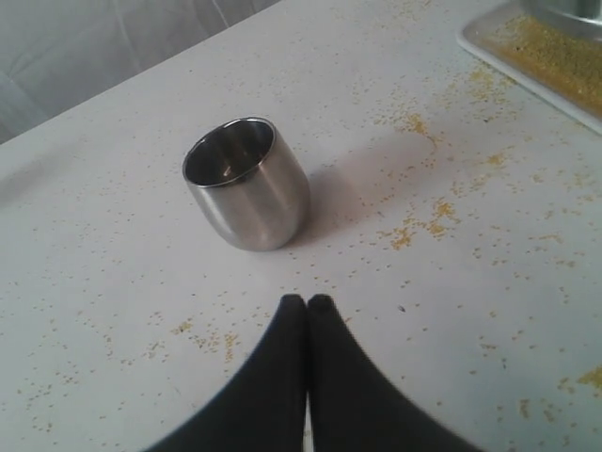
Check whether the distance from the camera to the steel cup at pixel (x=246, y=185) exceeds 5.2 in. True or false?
True.
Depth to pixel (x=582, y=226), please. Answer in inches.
10 in.
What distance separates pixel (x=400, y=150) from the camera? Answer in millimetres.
358 mm.
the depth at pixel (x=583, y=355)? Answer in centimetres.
21 cm.
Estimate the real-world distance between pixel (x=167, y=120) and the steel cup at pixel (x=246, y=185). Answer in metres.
0.30 m.
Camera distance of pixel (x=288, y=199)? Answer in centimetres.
30 cm.
